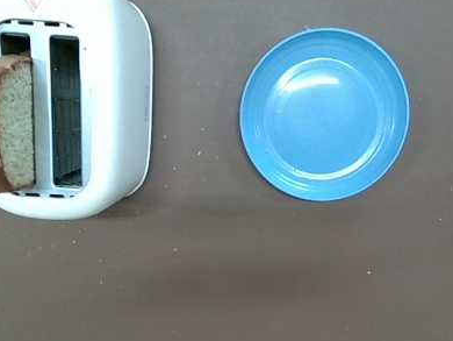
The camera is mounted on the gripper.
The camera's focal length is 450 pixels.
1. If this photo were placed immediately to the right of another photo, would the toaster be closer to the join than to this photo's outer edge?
yes
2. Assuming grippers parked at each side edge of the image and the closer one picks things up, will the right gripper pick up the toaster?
no
